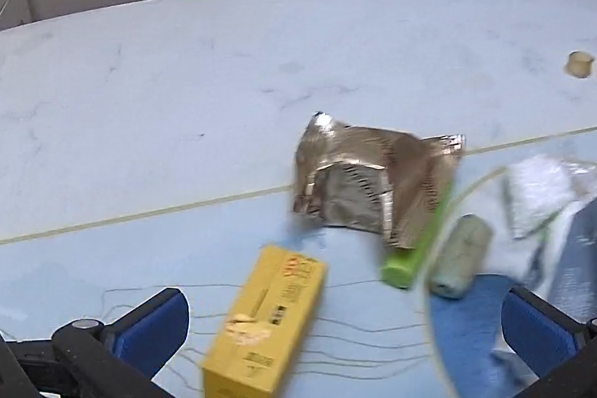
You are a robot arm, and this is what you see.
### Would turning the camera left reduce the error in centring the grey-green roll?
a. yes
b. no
b

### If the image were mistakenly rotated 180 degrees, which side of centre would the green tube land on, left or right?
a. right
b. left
b

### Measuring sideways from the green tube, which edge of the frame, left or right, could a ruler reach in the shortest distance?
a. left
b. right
b

